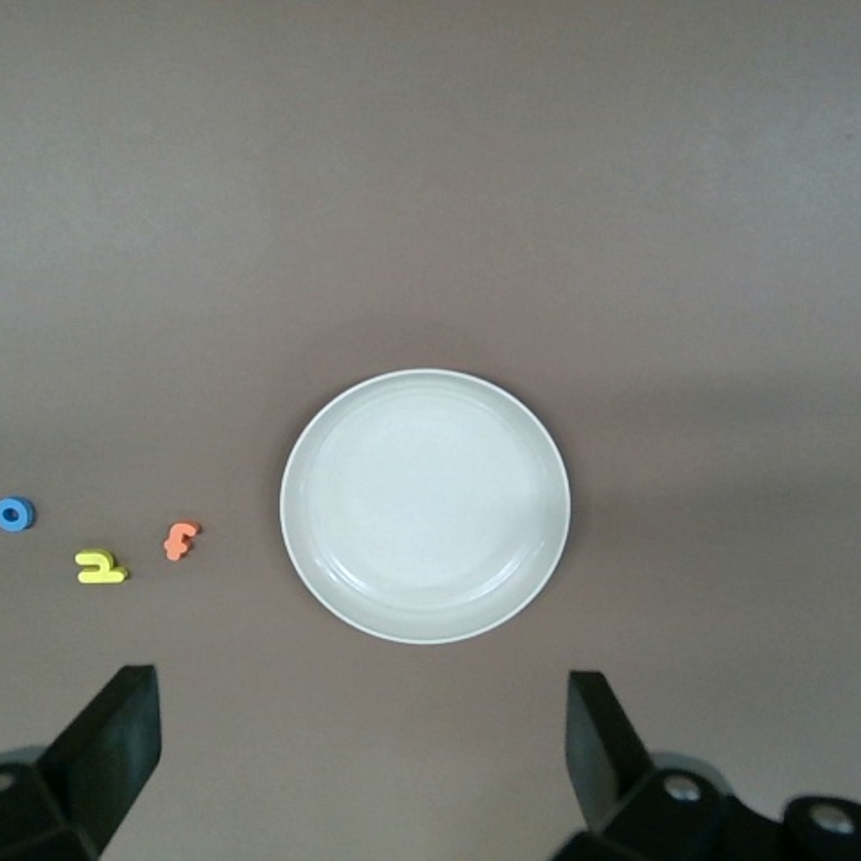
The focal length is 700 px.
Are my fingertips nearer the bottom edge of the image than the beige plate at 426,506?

yes

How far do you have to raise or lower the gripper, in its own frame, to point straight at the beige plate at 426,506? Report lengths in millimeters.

down: 31mm

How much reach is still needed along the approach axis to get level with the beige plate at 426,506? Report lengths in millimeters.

roughly 330mm

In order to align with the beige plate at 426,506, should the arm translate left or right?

right

